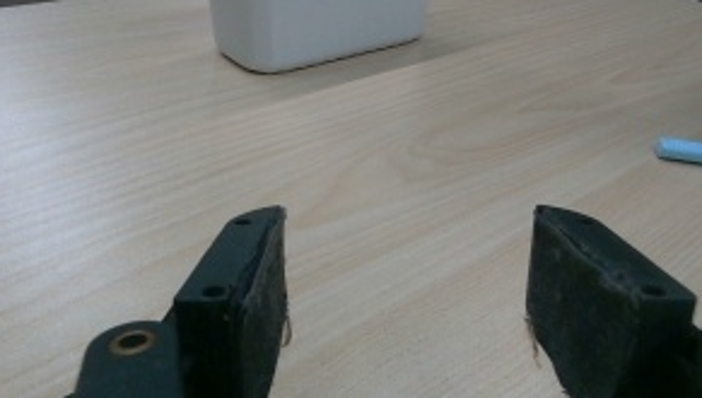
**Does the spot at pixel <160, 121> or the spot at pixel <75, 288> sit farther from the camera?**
The spot at pixel <160, 121>.

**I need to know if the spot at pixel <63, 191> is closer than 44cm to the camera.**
Yes.

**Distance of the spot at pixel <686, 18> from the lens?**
~46.1cm.

